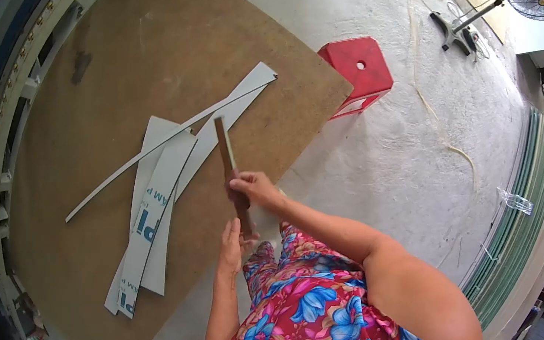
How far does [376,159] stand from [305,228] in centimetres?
97.5

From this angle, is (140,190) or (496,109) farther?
(496,109)

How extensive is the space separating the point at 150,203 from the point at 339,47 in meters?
0.842

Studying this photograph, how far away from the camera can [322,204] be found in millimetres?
1192

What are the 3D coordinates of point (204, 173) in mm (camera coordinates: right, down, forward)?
(-198, 11, 649)

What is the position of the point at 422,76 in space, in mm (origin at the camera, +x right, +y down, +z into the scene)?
(959, -609, 1168)

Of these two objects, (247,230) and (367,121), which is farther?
(367,121)

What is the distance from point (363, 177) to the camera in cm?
120.8

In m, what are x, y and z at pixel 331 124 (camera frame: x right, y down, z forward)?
(0.308, -0.242, 1.164)

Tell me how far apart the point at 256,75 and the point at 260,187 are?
32.8 cm

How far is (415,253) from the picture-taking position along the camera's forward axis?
1209 mm

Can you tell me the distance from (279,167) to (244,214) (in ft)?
0.793

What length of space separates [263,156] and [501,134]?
1951 millimetres

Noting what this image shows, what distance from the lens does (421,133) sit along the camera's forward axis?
1203 mm

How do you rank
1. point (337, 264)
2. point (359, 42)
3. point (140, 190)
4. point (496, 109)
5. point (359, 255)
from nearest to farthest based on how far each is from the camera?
point (359, 255), point (337, 264), point (140, 190), point (359, 42), point (496, 109)

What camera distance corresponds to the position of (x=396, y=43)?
3.734 feet

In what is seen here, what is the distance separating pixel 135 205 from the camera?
0.605 m

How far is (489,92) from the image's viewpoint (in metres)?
1.136

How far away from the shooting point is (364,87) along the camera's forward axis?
30.55 inches

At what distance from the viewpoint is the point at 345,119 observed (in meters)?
1.172

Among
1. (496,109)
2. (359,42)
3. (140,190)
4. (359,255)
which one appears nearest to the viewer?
(359,255)

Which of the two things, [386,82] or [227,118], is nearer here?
[227,118]

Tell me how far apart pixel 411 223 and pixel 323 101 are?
104.1 centimetres
